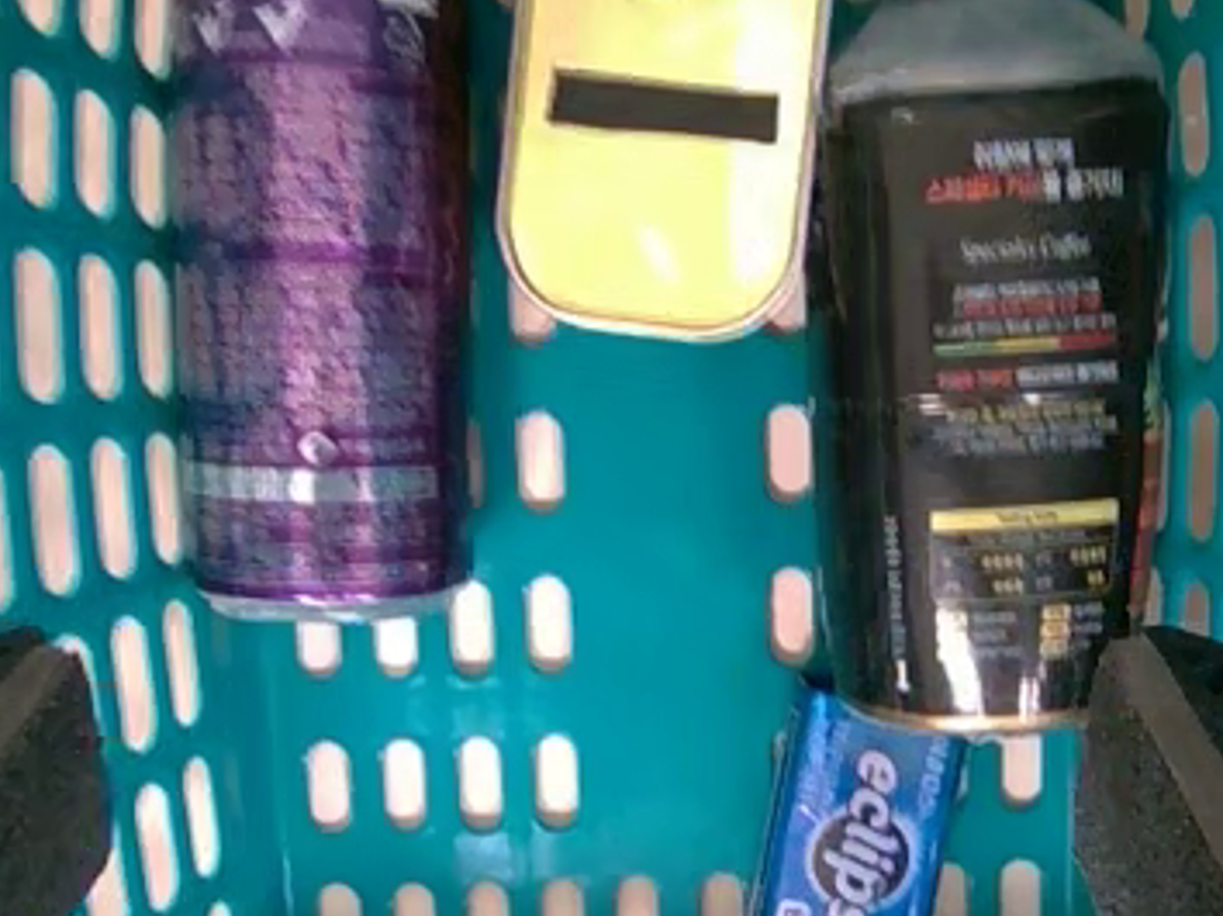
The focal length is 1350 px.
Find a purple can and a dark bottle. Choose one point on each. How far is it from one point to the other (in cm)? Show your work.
Purple can: pixel (319, 191), depth ≈ 24.4 cm
Dark bottle: pixel (993, 361), depth ≈ 23.9 cm
Gap in the image plane ≈ 12.5 cm
Depth gap = 24.4 - 23.9 = 0.5 cm
Straight-line distance = √(gap in the image plane² + depth gap²) = √(12.5² + 0.5²) = 12.5 cm
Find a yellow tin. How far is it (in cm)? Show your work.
Pixel: (671, 57)
Edge pixels: (513, 33), (822, 62)
Apparent span = √((822 - 513)² + (62 - 33)²) = 310 px
Actual span ≈ 5.7 cm
Depth = focal length × actual span / apparent span = 1350 × 5.7 / 310 = 24.8 cm
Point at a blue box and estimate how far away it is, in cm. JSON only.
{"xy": [855, 865], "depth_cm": 29.7}
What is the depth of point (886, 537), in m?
0.252
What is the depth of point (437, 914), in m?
0.324
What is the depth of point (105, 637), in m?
0.252
